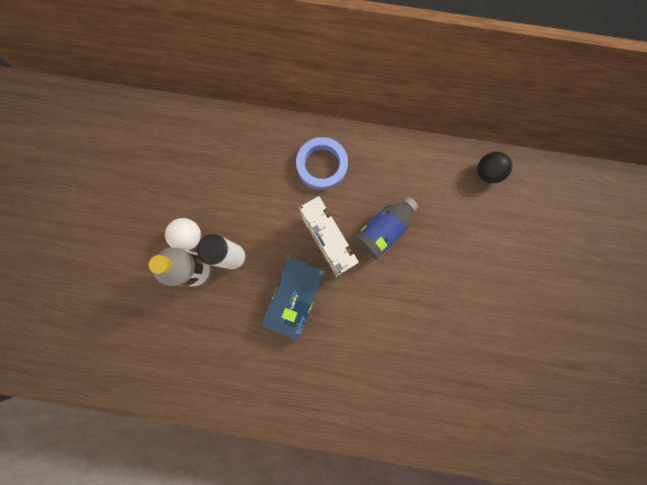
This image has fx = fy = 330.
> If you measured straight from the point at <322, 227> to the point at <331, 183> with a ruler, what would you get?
roughly 13.8 centimetres
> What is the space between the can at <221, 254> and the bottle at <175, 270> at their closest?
roughly 2.1 centimetres
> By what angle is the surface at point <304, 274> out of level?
roughly 0 degrees
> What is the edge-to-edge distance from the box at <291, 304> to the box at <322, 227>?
roughly 1.5 centimetres
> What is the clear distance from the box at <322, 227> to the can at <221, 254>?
roughly 14.0 centimetres
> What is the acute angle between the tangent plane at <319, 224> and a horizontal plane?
roughly 0 degrees
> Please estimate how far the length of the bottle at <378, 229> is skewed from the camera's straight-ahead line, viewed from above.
roughly 45 degrees
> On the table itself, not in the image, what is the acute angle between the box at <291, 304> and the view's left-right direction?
roughly 69 degrees
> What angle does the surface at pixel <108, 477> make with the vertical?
roughly 0 degrees
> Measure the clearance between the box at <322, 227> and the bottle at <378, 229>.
roughly 2.9 centimetres
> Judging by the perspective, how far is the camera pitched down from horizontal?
roughly 82 degrees
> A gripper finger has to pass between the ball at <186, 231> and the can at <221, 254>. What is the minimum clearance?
roughly 4.2 centimetres
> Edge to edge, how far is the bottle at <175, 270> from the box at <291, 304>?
roughly 14.2 centimetres
